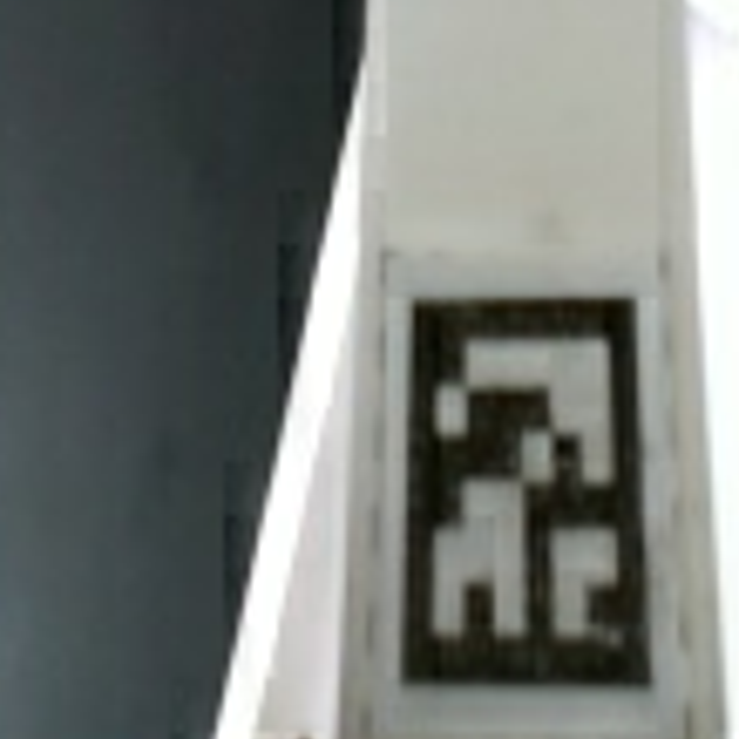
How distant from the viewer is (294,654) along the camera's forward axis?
8.94 inches

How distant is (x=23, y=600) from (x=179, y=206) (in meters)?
0.057

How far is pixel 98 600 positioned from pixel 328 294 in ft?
0.238

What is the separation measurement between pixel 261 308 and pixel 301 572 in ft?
0.106

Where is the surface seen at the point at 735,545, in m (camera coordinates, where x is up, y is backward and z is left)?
(-0.021, -0.220, -0.076)

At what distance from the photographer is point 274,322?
0.220m

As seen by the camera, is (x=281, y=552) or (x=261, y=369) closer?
(x=281, y=552)

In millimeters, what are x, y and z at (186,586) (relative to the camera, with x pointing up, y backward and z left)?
(-25, -228, 38)

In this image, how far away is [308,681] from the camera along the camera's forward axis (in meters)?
0.228

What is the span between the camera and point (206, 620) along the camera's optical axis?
0.229m

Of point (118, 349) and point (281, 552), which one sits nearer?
point (281, 552)

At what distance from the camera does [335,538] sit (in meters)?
0.224

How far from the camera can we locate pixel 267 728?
230mm

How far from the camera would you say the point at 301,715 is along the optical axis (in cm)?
22.9

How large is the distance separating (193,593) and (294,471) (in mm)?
44

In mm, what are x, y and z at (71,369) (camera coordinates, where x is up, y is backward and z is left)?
(0, -223, 60)

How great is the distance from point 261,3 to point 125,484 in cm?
6.3

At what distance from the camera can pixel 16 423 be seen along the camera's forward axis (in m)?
0.225

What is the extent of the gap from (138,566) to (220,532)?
1.7 cm

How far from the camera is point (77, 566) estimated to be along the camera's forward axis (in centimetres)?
22.9
